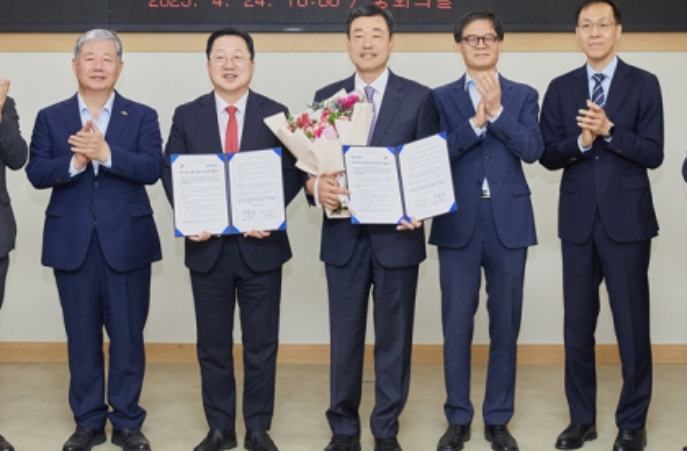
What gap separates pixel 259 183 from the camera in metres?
3.63

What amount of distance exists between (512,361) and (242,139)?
1.50m

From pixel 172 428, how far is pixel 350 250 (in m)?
1.27

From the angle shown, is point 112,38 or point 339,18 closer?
point 112,38

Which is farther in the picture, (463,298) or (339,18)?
(339,18)

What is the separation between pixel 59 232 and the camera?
12.4 ft

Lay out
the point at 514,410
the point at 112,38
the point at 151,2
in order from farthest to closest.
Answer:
the point at 151,2
the point at 514,410
the point at 112,38

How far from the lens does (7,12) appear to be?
5.38m

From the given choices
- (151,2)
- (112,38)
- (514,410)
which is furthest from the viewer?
(151,2)

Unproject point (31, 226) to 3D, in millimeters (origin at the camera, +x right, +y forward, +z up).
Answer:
(-1925, 5576, -7)

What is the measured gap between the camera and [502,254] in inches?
155

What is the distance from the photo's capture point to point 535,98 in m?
4.00

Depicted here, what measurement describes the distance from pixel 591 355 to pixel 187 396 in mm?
2074

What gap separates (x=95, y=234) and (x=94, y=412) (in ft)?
2.53

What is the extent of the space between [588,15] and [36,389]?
337 centimetres

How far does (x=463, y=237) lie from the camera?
3908 millimetres

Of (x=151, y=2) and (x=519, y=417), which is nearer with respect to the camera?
(x=519, y=417)

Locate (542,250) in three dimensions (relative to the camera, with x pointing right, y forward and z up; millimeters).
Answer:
(1224, 5792, -153)

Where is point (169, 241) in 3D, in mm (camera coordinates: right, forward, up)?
(-1081, 5655, -96)

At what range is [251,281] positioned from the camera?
3.79 meters

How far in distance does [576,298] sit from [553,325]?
5.92 ft

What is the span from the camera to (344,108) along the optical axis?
3.63 m

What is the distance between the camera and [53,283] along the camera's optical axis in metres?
5.65
